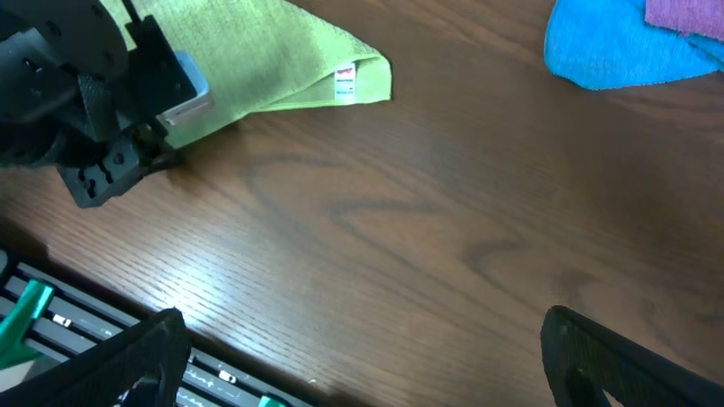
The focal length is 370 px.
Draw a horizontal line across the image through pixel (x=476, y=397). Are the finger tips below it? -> no
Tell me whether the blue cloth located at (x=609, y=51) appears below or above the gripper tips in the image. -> above
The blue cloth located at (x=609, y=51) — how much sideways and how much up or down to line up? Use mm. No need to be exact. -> right: 258; up: 57
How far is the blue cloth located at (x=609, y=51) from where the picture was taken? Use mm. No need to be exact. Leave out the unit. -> 378
